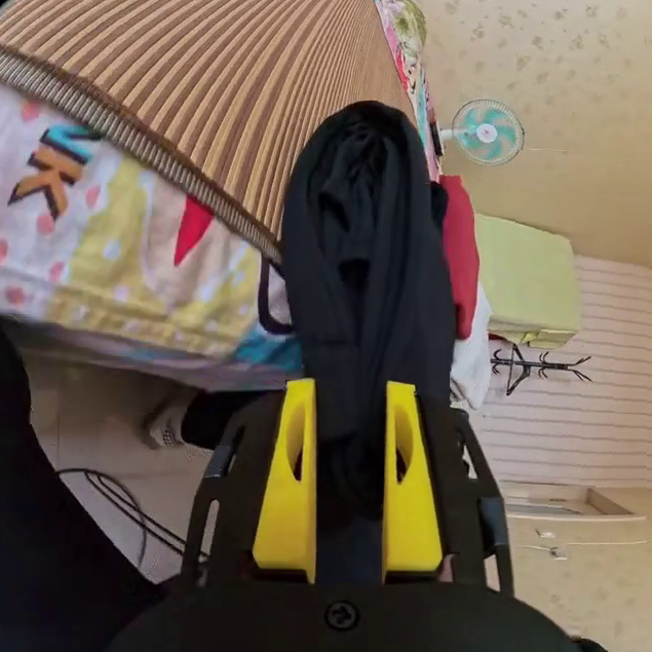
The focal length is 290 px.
Find the distance between the coat rack at (536, 363) and the camera. Measure in cm. Tell me briefly.
Answer: Close to 183.6 centimetres.
Could you figure out which of the spot at (191, 399) and the red garment at (462, 246) is farther away? Tell me briefly.
Answer: I think the spot at (191, 399).
What's the distance to the spot at (577, 452) from the camera position? Measure in cm. Tell me briefly.
Answer: That's 155.4 centimetres.
Depth to the spot at (180, 295), please. Measure in cm. Tell me briefly.
Answer: Roughly 15.3 centimetres.
What's the distance to the spot at (577, 391) from the camera position? Measure in cm. Tell me briefly.
Answer: 170.0 centimetres from the camera.
Estimate the distance that separates the red garment at (462, 246) and the coat rack at (536, 363). Measure in cm. Tell me briefly.
Answer: The distance is about 185.5 centimetres.
